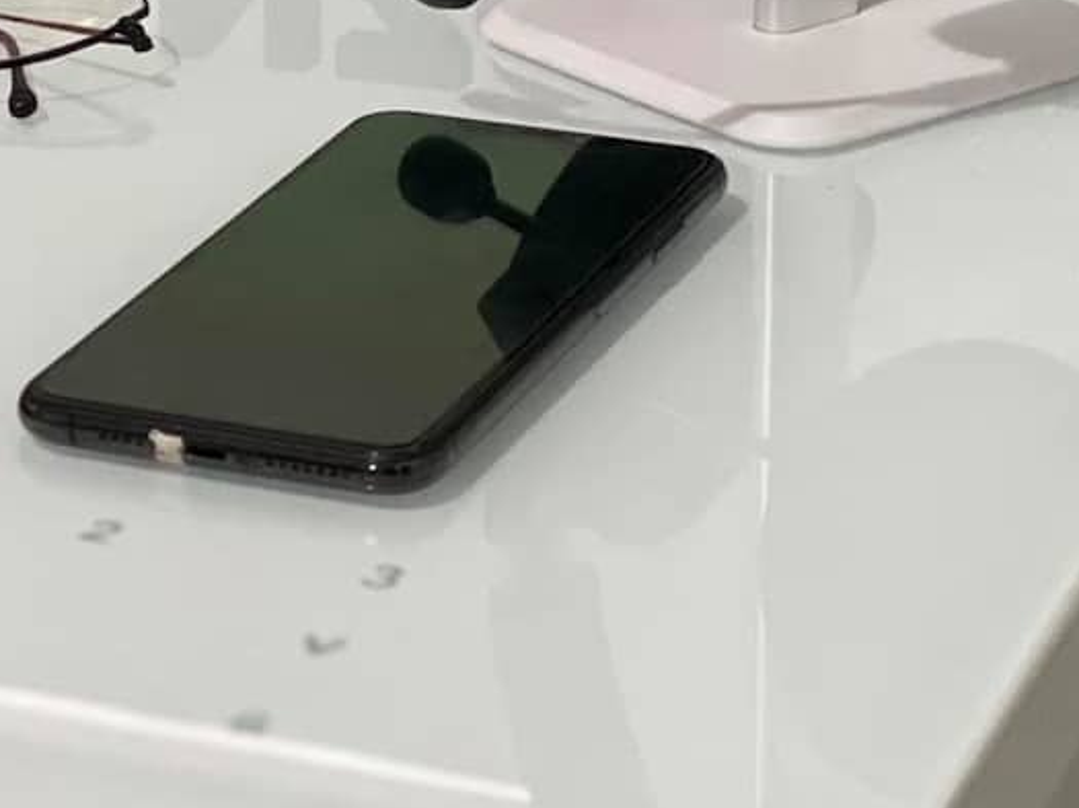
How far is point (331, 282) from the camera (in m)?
0.799
